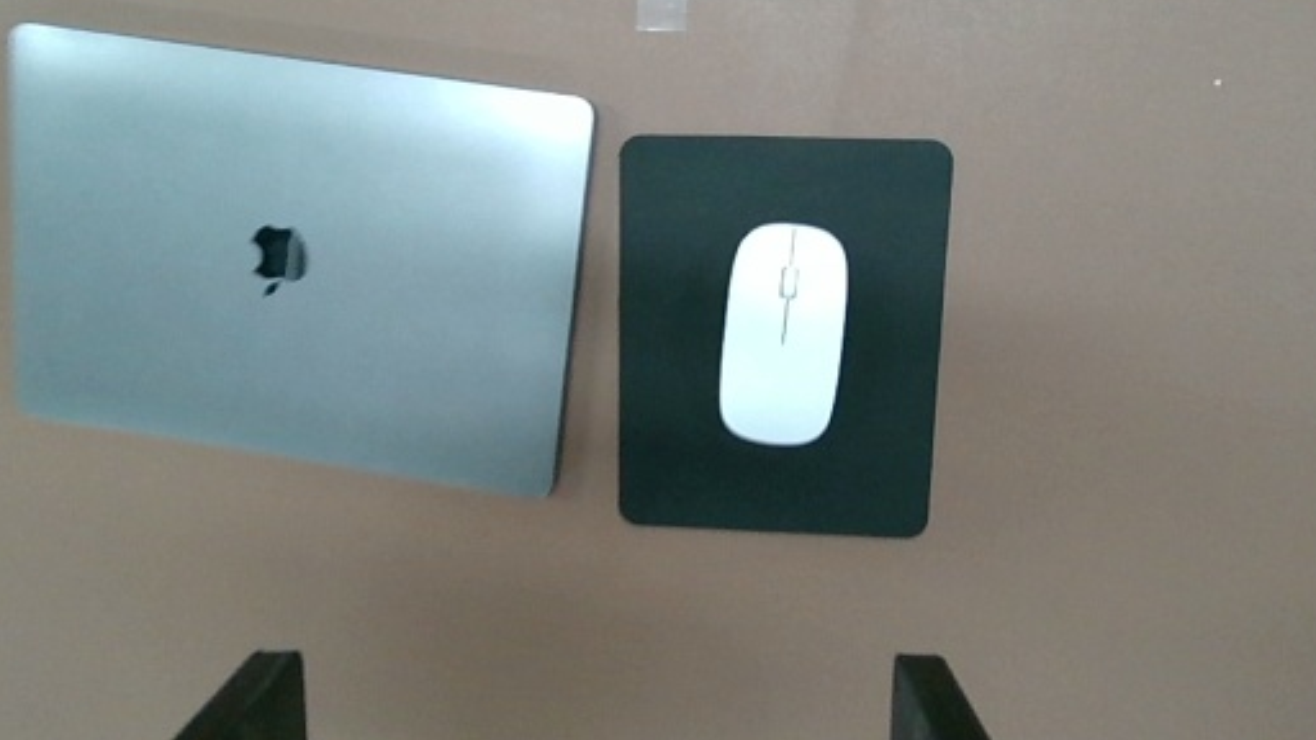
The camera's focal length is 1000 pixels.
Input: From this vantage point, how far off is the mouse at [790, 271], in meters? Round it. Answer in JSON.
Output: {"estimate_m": 0.50}
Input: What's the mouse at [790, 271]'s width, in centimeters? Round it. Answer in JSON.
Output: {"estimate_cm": 6}
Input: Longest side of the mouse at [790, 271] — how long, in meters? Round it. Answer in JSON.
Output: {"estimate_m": 0.12}
